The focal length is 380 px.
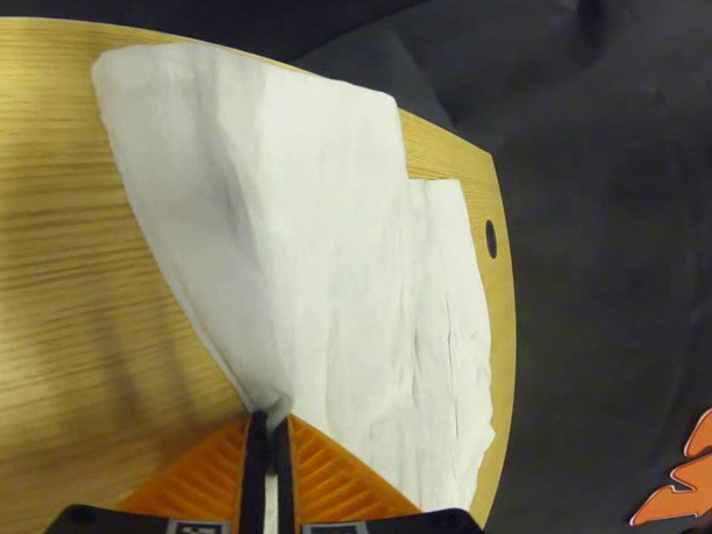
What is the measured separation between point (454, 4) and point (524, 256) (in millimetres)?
470

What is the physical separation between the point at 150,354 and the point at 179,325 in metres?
0.02

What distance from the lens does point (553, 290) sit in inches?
23.28

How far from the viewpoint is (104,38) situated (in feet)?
0.32

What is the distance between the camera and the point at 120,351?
0.10 meters

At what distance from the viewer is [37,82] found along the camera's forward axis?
3.04 inches

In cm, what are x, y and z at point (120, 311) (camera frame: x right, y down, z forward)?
(-7.7, 1.7, 10.5)

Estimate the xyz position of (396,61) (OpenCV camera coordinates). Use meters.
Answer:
(0.080, -0.353, 0.490)

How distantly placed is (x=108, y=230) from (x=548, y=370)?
0.72 m

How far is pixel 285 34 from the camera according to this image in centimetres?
44.8

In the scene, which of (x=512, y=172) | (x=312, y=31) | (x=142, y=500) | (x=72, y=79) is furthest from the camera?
(x=512, y=172)

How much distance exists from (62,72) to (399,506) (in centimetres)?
19.2

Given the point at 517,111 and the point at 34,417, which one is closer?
the point at 34,417

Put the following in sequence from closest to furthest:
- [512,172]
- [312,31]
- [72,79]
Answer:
[72,79] → [312,31] → [512,172]

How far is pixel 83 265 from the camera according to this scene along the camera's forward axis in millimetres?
95

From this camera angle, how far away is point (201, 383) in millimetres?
128

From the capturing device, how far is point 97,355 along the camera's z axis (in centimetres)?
9.6

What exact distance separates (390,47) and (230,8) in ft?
0.79

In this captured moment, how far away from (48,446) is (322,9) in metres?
0.58

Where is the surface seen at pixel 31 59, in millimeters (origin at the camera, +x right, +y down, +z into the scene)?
(-108, -87, 73)

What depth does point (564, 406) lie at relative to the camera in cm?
59.1

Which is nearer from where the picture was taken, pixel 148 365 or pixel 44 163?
pixel 44 163

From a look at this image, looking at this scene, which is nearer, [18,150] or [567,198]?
[18,150]
